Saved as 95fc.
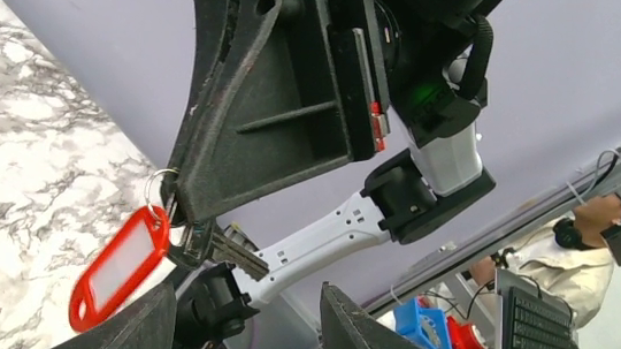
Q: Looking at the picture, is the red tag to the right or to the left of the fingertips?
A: Left
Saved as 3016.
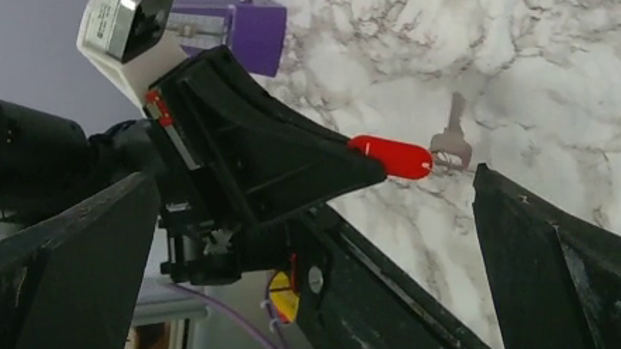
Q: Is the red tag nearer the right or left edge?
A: Right
